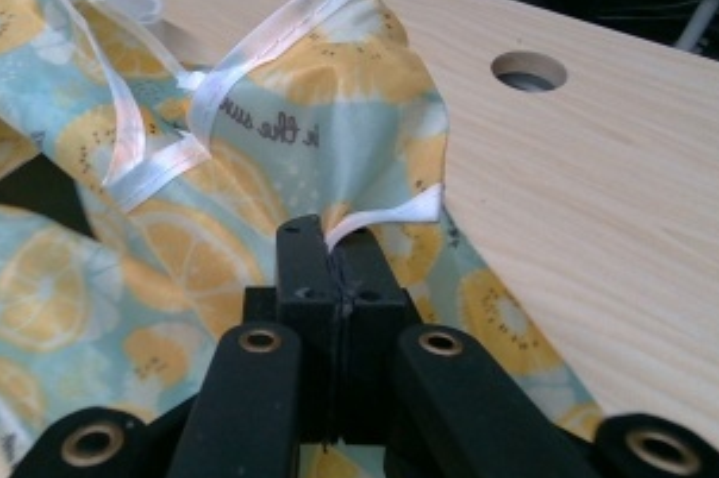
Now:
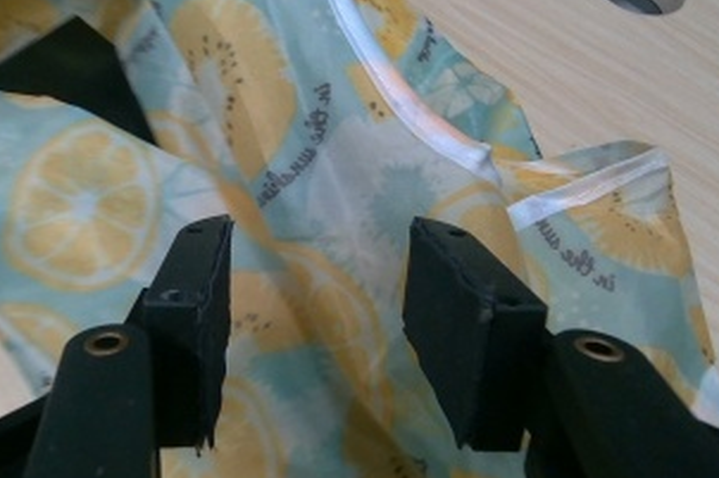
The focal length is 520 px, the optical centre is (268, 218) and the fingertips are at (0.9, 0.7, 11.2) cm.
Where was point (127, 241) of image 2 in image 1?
[74, 312]
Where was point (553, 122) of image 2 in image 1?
[465, 184]
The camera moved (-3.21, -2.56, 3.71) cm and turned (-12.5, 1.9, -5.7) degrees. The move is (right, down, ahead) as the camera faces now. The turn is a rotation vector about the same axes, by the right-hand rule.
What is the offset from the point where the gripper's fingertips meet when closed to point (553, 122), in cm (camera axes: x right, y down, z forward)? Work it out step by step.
Match in image 1: (465, 184)
Lens distortion: small
Without the rotation = (465, 184) rotated by (12.5, -1.9, 5.7) degrees = (460, 88)
Parallax in x = 460 - 553 = -93 px
Pixels from centre = 460 - 268 = 192 px
Depth = (focal length * move right - pixels from centre * move ahead) / parallax = (520 * (-3.21) - 192 * 3.71) / (-93) = (-1669.2 - 712.32) / (-93) = -2381.52 / (-93) = 25.6 cm
Right of the camera ~ 14.2 cm
Down from the camera ~ -4.8 cm
Offset = (right, down, depth) - fingertips = (14.2, -4.8, 25.6) - (0.9, 0.7, 11.2) = (13.3, -5.5, 14.4) cm
Between the fingers? no
